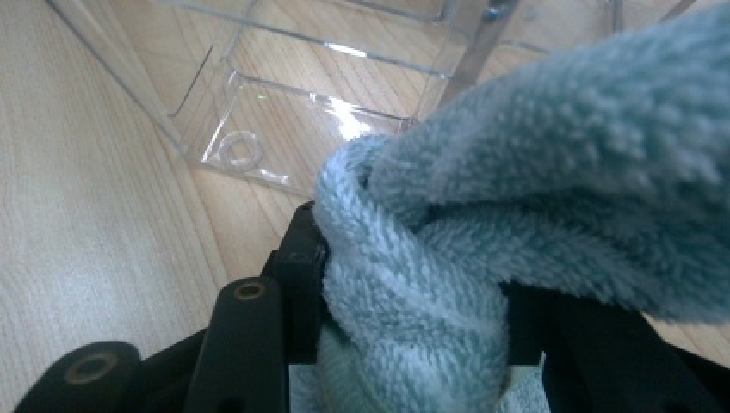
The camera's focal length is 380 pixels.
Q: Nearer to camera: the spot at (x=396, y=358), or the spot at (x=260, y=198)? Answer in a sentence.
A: Comparing how far the spot at (x=396, y=358) and the spot at (x=260, y=198) are from the camera, the nearer is the spot at (x=396, y=358).
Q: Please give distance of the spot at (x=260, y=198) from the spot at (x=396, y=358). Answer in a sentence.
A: Measured in 3D, the distance from the spot at (x=260, y=198) to the spot at (x=396, y=358) is 8.9 cm.
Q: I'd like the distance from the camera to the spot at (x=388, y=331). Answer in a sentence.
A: The spot at (x=388, y=331) is at a depth of 7.0 cm.
